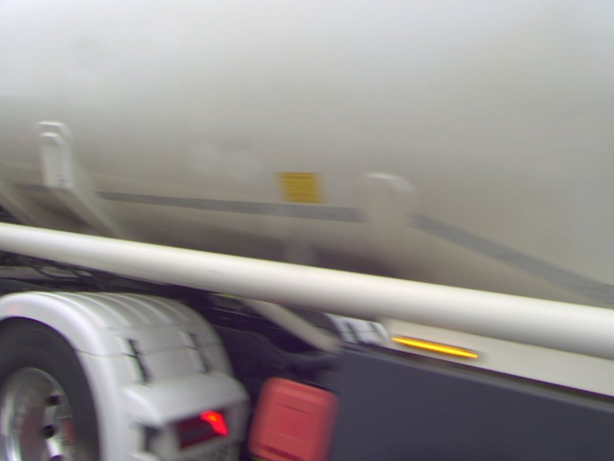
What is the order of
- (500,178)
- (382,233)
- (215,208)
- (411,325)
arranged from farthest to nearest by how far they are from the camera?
(411,325) → (215,208) → (382,233) → (500,178)

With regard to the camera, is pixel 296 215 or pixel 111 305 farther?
pixel 111 305

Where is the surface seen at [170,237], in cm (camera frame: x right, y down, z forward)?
(-65, 3, 273)

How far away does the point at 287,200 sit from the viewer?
212 cm

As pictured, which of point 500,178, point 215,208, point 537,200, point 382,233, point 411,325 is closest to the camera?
point 500,178

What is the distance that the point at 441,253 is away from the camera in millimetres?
1830

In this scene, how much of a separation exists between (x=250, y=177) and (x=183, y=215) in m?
0.60

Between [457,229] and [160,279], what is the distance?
118cm

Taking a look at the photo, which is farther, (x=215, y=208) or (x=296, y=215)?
(x=215, y=208)

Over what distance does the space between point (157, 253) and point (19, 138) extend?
0.91m

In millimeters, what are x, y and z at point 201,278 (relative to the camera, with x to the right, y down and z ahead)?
(-389, 171, 2110)

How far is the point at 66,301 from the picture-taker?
12.4ft

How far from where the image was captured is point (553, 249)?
1517 mm

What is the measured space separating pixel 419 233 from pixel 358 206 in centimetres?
21

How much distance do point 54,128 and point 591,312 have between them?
241 centimetres

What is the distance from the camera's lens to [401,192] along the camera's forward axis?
1.84 m

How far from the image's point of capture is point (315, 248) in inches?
87.4

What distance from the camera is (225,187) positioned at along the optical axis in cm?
226

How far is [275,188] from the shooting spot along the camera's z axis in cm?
212

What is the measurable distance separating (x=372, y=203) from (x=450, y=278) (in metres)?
0.38

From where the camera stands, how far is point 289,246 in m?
2.37

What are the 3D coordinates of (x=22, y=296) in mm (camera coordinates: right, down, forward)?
(-1915, 430, 3914)

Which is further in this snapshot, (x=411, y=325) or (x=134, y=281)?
(x=411, y=325)
